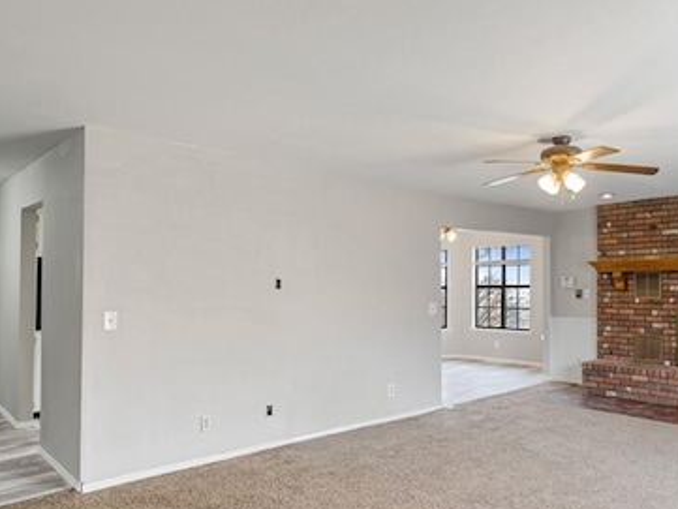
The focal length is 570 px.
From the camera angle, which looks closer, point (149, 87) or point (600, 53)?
point (600, 53)

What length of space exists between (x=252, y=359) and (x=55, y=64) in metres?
2.65

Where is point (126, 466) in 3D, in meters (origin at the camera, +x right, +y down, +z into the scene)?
(-1.45, 1.47, 4.09)

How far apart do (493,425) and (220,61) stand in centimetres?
420

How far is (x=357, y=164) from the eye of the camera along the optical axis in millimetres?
4922

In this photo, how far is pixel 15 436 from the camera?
533cm

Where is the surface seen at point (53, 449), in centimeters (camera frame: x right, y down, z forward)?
(-209, 146, 446)

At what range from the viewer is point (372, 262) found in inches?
226

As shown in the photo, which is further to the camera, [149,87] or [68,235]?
[68,235]

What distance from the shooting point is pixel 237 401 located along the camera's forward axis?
15.3ft

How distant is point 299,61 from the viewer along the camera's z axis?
275 centimetres

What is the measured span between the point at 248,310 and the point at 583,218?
16.9 feet

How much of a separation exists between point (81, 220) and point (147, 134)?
74 cm

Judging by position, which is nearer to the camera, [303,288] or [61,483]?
[61,483]

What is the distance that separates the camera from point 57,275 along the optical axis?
4446 millimetres

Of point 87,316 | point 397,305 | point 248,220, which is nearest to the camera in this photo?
point 87,316

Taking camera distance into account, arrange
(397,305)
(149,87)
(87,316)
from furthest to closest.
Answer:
(397,305) > (87,316) > (149,87)

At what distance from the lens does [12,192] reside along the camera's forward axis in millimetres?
6001

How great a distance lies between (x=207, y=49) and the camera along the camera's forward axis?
8.76 ft

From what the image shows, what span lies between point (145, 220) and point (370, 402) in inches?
109

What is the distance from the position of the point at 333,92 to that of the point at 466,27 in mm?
1007

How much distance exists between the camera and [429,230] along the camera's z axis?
6.25m

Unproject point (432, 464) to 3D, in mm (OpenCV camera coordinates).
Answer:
(725, 1608, 4260)
